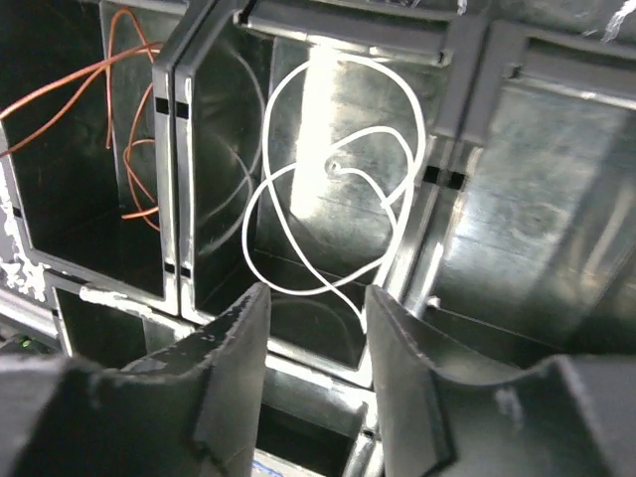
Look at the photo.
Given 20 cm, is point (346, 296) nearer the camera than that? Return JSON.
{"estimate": false}
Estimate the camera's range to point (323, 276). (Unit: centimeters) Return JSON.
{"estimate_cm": 27.2}
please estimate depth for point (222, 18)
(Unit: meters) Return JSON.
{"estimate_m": 0.174}
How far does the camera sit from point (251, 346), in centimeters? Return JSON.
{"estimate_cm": 9.8}
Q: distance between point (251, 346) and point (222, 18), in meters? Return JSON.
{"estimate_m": 0.151}
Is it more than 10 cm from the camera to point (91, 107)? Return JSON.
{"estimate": true}
